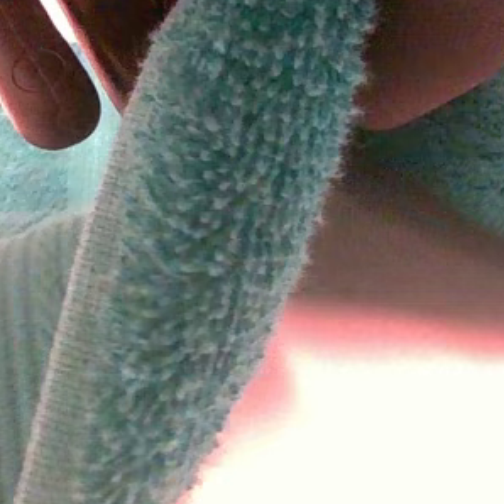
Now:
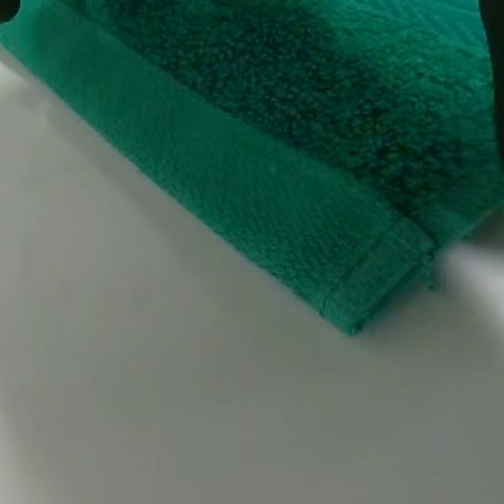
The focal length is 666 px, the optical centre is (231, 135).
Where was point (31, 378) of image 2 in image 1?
out of view
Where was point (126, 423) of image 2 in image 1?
out of view
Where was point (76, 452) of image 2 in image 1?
out of view
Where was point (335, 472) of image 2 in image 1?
out of view
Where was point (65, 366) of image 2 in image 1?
out of view
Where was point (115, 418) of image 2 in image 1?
out of view
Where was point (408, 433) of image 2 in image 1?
out of view
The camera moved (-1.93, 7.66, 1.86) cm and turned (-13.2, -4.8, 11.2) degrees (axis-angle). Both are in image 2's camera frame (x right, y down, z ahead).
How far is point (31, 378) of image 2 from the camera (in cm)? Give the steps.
Match in image 1: out of view, so can't triangulate
Depth ≈ 11.1 cm
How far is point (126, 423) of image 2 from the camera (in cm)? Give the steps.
Match in image 1: out of view, so can't triangulate
Depth ≈ 10.2 cm
